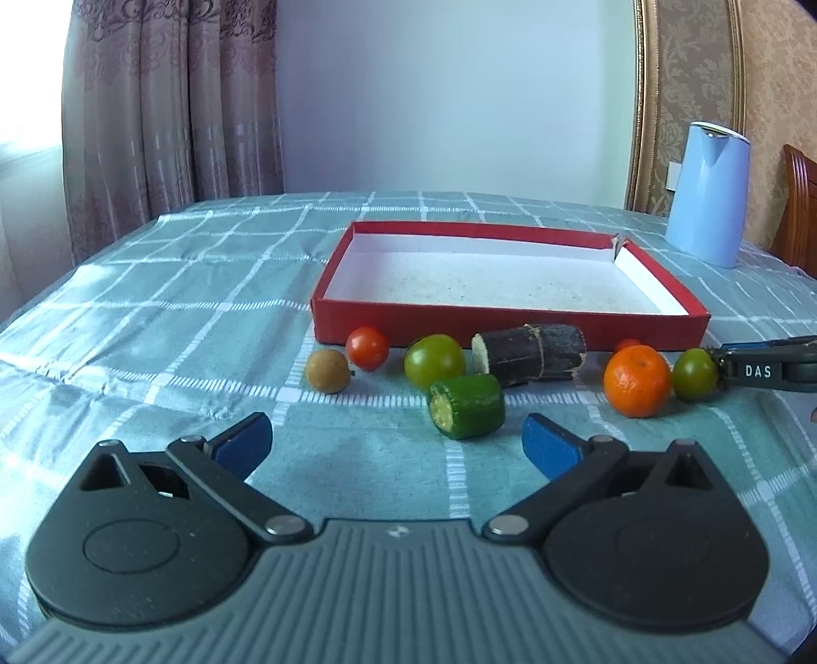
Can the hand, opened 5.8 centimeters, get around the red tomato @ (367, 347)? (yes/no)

yes

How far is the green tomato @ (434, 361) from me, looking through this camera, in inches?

8.2 inches or so.

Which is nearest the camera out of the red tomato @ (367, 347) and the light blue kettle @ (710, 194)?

Looks like the red tomato.

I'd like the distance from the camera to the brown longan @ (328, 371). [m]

0.210 meters from the camera.

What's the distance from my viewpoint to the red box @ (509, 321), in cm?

I'd say 23.9 centimeters.

